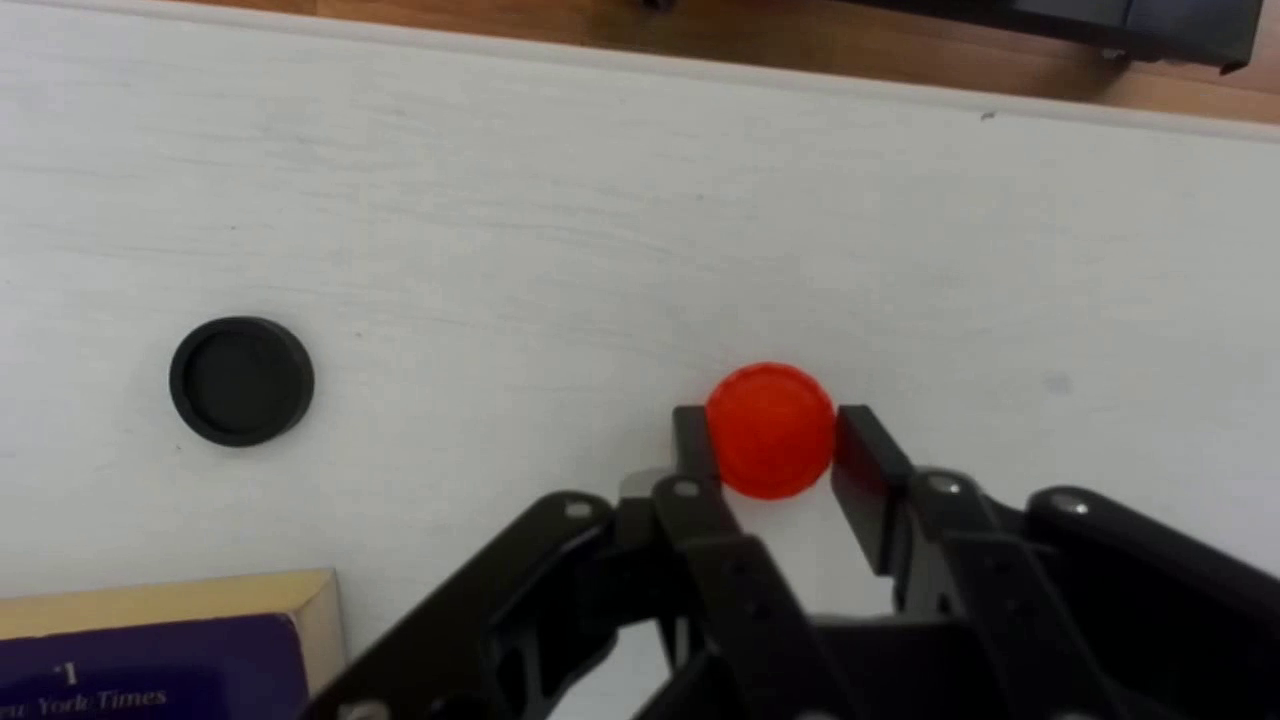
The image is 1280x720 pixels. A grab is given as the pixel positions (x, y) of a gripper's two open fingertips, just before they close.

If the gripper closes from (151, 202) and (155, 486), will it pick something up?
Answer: No

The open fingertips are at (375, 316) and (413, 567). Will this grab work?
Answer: No

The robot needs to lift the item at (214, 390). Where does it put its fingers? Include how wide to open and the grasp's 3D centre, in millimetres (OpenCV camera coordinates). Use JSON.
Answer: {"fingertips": [[223, 271], [271, 483]], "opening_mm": 53, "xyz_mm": [-98, 4, 181]}

